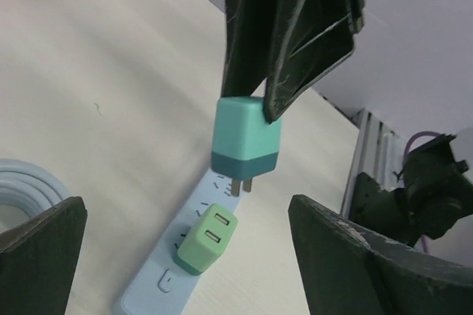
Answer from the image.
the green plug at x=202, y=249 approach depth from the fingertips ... 3.1cm
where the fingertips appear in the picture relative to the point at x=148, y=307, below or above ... above
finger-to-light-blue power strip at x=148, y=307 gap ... 14.1cm
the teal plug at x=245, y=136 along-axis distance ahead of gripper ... 5.5cm
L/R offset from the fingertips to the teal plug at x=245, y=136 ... right 3.2cm
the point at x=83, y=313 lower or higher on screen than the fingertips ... lower
